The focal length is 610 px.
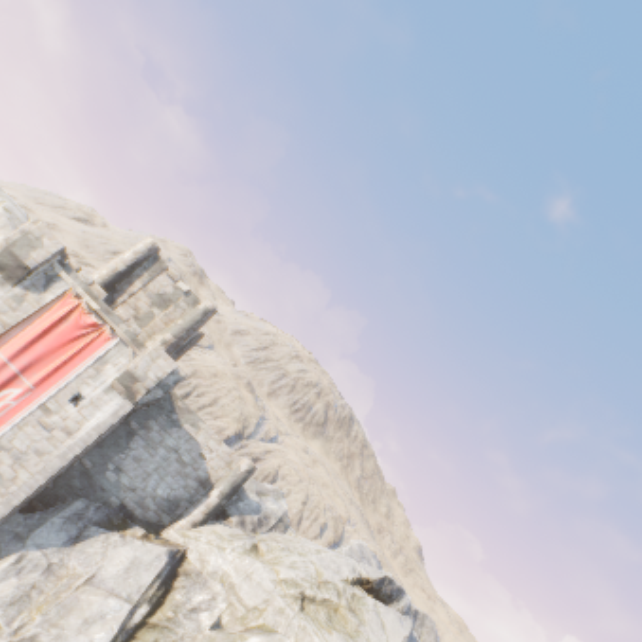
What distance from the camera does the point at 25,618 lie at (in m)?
25.2

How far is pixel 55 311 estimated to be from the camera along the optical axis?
30.0m

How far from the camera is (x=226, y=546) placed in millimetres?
30057

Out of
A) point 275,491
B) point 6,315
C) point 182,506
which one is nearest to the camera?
point 6,315

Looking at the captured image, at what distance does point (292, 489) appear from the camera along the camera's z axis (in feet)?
217

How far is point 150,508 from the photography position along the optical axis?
3154 centimetres

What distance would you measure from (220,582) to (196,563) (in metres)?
1.68

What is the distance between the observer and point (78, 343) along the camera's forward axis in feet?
98.5

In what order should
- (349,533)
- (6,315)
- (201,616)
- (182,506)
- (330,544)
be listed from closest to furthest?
(201,616), (6,315), (182,506), (330,544), (349,533)

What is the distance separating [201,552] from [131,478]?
215 inches

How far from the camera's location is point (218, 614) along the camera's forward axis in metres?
27.4

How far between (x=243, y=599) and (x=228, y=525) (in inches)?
198

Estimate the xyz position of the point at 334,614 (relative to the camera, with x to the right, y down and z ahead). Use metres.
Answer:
(0.61, 14.99, 28.70)

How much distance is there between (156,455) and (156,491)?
1.92m

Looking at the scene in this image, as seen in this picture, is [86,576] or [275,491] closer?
[86,576]

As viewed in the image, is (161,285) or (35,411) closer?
(35,411)

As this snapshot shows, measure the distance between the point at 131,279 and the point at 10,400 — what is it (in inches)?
433

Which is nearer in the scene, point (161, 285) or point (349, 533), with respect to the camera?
point (161, 285)

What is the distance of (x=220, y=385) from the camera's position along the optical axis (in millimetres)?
75481

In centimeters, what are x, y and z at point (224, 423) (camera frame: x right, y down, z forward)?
(-1093, 1209, 6899)

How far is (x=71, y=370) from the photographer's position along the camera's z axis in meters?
29.6

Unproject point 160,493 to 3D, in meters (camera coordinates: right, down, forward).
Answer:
(-8.57, 9.36, 31.90)

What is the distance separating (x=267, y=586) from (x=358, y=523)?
165ft
